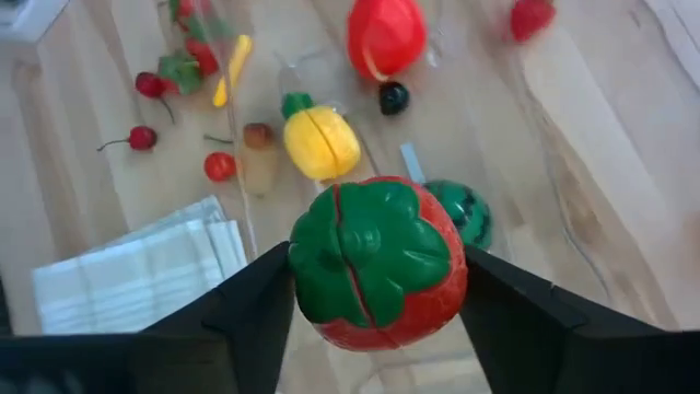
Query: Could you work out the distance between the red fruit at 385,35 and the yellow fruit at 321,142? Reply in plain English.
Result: Roughly 84mm in a straight line.
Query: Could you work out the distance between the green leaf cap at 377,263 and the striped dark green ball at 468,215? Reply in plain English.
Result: Roughly 163mm in a straight line.
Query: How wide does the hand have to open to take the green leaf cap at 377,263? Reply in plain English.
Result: I'd put it at 38mm.
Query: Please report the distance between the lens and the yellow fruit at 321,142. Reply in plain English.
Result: Depth: 242mm.
